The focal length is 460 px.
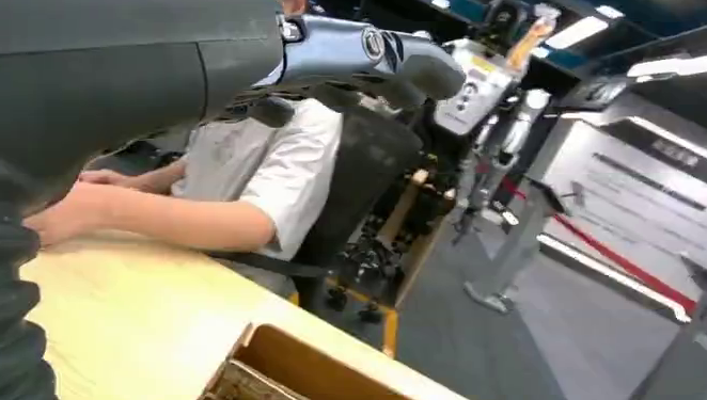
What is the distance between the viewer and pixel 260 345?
0.302 metres

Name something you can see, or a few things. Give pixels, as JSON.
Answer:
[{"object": "patterned card", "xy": [263, 397]}]

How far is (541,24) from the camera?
1.885m

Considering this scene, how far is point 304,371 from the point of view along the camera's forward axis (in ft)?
0.980

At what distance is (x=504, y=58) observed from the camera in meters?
1.950

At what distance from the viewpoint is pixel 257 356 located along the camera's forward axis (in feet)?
0.996

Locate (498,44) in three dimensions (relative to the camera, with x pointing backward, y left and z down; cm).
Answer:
(-198.2, -62.2, -67.1)

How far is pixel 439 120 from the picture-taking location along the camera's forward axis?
1.982m

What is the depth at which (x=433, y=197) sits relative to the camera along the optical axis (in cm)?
215.2

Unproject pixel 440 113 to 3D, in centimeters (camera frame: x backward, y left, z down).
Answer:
(-197.7, -37.2, -37.1)

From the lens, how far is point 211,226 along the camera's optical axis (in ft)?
2.091
